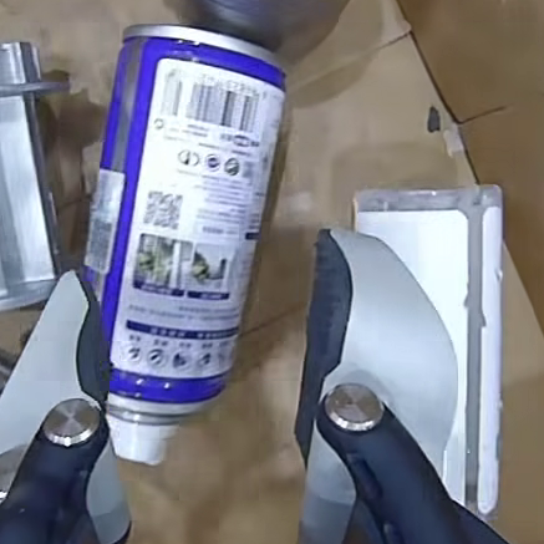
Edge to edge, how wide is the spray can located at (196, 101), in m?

0.041 m

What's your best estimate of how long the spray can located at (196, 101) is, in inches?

4.2 in

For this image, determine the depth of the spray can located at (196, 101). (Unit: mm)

137 mm

